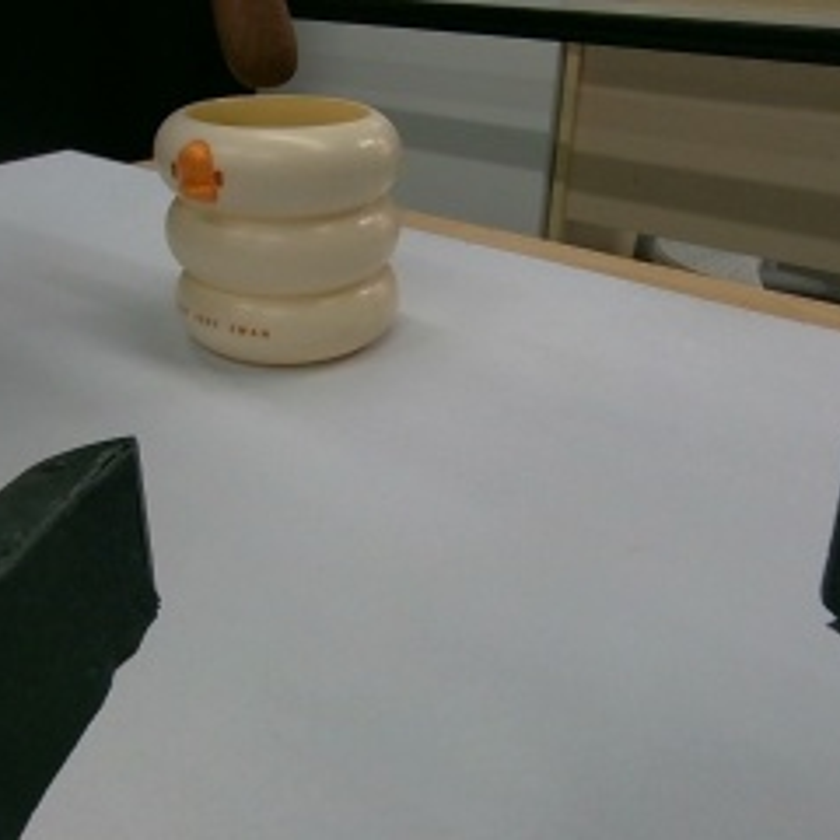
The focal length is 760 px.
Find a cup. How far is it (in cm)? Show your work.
Position in the image: (281, 229)
Endpoints: (166, 231), (397, 231)
Size in pixels = 397 - 166 = 231 px
Real size ~ 9.6 cm
Distance from the camera = focal length * real size / size in pixels = 760 * 9.6 / 231 = 31.6 cm
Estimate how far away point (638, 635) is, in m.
0.209
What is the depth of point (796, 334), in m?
0.380
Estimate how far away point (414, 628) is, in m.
0.209
